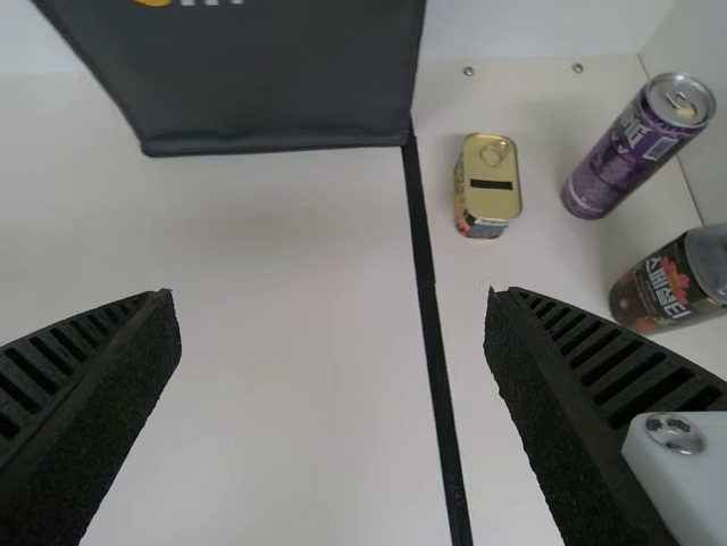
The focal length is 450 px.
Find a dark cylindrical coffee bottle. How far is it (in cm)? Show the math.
Pixel: (665, 286)
Opposite edges: (661, 247), (687, 324)
Size in the image = sqrt((687 - 661)**2 + (324 - 247)**2) = 81 px
True size ~ 6.7 cm
Distance from the camera = focal length * true size / size in the image = 450 * 6.7 / 81 = 37.2 cm
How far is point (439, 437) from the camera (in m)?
0.395
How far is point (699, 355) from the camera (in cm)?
43.3
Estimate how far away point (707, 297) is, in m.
0.330
